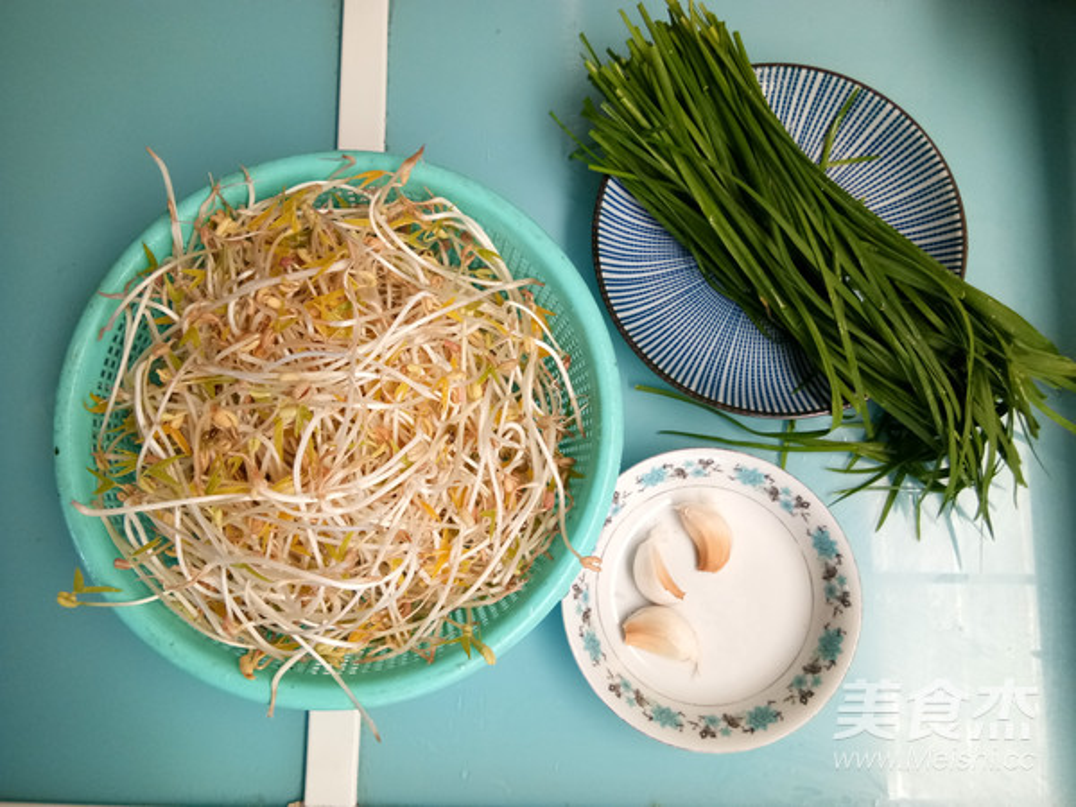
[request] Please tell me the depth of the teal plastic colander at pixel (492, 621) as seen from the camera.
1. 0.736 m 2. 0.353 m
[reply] 2
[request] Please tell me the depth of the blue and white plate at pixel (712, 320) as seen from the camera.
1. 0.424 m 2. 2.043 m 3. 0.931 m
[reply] 1
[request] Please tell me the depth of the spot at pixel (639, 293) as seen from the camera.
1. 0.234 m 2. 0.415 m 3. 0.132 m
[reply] 2
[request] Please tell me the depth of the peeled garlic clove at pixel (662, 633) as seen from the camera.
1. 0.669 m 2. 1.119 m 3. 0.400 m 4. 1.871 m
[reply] 3
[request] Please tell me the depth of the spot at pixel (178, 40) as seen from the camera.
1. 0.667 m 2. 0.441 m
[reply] 2
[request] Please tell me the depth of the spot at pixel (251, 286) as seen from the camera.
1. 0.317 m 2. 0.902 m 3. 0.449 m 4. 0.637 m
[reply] 1
